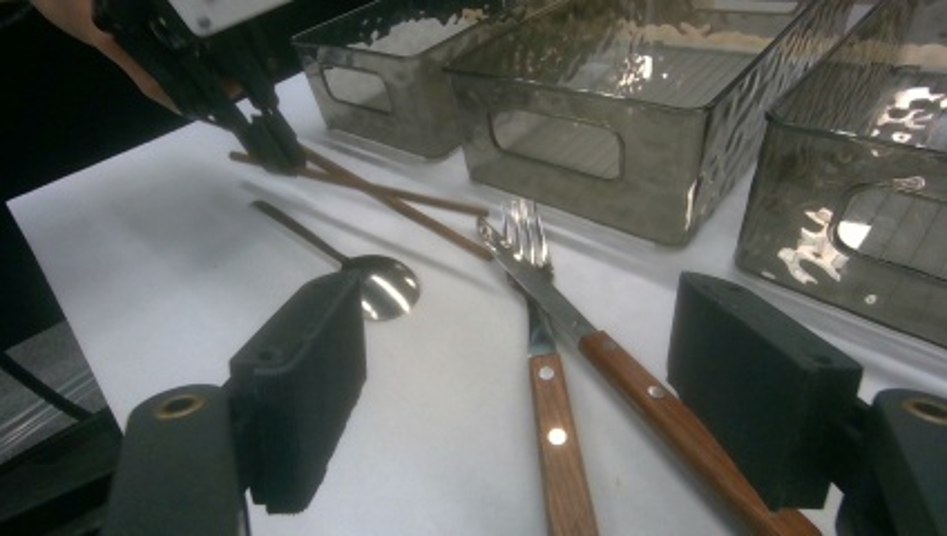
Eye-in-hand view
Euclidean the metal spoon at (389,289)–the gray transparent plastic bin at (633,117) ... 14.8 cm
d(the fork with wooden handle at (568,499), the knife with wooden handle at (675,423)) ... 4.7 cm
